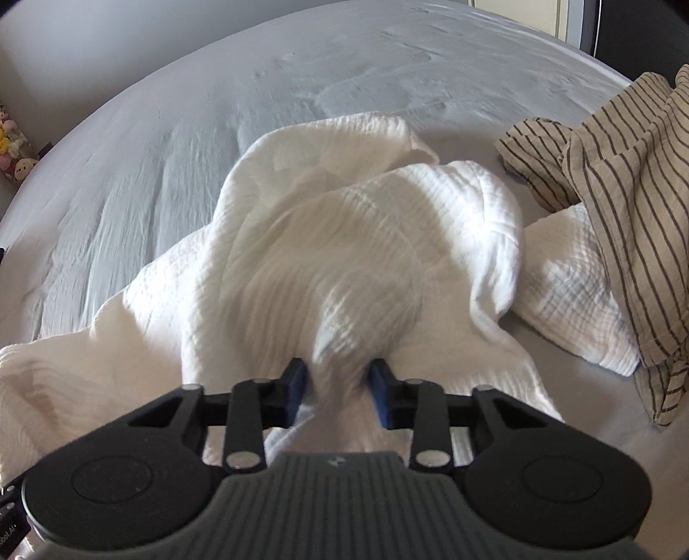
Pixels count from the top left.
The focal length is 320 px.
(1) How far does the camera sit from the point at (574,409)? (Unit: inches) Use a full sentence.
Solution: From the lens, the point at (574,409) is about 6 in away.
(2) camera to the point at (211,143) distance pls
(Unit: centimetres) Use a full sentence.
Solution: In camera coordinates, the point at (211,143) has a depth of 37 cm.
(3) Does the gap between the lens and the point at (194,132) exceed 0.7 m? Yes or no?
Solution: No
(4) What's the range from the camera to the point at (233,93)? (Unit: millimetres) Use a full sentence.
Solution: Seen from the camera, the point at (233,93) lies at a depth of 448 mm.
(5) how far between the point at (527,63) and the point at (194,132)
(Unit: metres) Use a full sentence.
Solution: The point at (194,132) lies at a distance from the point at (527,63) of about 0.55 m.
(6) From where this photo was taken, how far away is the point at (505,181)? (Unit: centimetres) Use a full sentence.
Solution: The point at (505,181) appears at a camera distance of 25 cm.
